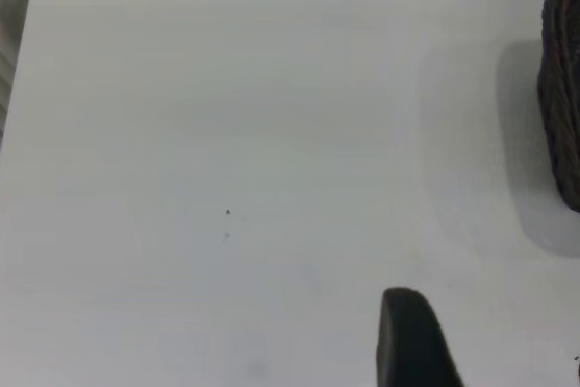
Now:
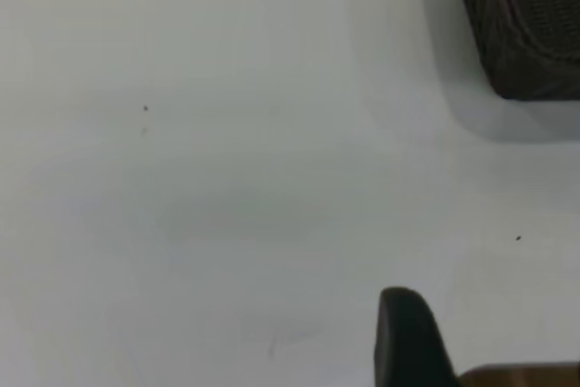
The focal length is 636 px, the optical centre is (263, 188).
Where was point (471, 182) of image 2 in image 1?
[533, 298]
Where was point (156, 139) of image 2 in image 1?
[236, 241]
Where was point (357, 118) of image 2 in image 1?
[424, 225]
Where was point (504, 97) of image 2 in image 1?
[573, 209]
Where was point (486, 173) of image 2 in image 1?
[549, 289]
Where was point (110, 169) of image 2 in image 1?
[195, 270]
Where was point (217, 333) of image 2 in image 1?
out of view
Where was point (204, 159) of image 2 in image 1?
[278, 262]
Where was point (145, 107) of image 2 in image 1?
[226, 209]
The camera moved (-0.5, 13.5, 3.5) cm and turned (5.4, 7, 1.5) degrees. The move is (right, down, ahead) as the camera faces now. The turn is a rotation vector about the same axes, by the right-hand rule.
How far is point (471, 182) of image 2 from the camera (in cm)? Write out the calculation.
Same point in image 1: (533, 298)
Lens distortion: small
Corrected for the turn = (533, 298) rotated by (-5.4, -7, -1.5) degrees = (453, 349)
Shift in y = 349 - 182 = 167 px
Pixels from centre = 349 - 188 = 161 px
Depth = (focal length * move down - pixels from centre * move ahead) / shift = (636 * 13.5 - 161 * 3.5) / 167 = (8586 - 563.5) / 167 = 8022.5 / 167 = 48.0 cm
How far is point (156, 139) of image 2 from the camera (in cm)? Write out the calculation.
Same point in image 1: (236, 241)
Lens distortion: small
Corrected for the turn = (236, 241) rotated by (-5.4, -7, -1.5) degrees = (159, 305)
Shift in y = 305 - 139 = 166 px
Pixels from centre = 305 - 188 = 117 px
Depth = (focal length * move down - pixels from centre * move ahead) / shift = (636 * 13.5 - 117 * 3.5) / 166 = (8586 - 409.5) / 166 = 8176.5 / 166 = 49.3 cm
